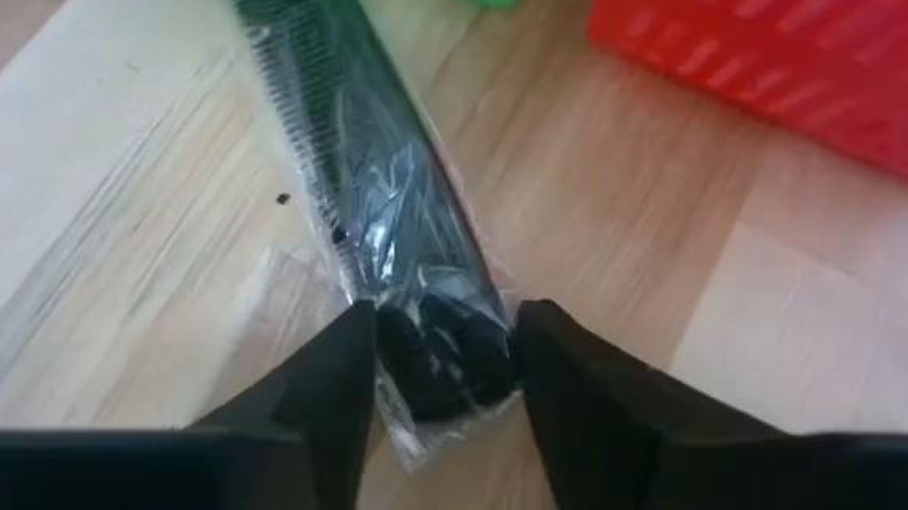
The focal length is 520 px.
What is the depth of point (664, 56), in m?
0.111
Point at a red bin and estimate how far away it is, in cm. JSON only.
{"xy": [787, 34], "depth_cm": 9.5}
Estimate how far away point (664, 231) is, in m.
0.106
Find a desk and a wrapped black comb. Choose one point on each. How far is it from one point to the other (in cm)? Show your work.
Desk: pixel (86, 225), depth ≈ 11.0 cm
Wrapped black comb: pixel (374, 195), depth ≈ 10.2 cm
Offset in the image plane ≈ 6.3 cm
Depth offset = 11.0 − 10.2 = 0.8 cm
Straight-line distance = √(offset in the image plane² + depth offset²) = √(6.3² + 0.8²) = 6.4 cm
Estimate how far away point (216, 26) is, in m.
0.121
